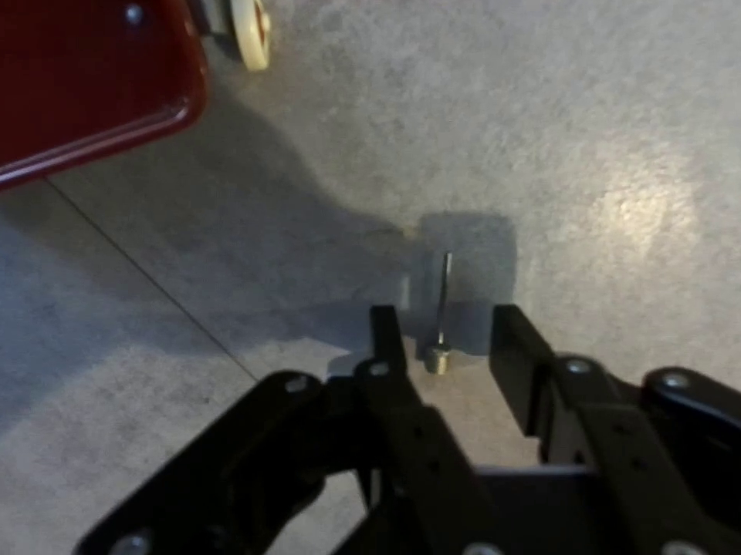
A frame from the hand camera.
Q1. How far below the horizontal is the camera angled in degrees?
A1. 70 degrees

